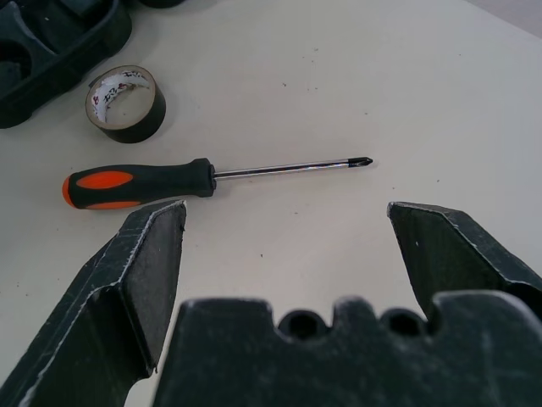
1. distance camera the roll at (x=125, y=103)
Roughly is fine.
About 23 centimeters.
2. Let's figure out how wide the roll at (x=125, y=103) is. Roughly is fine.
About 5 centimeters.
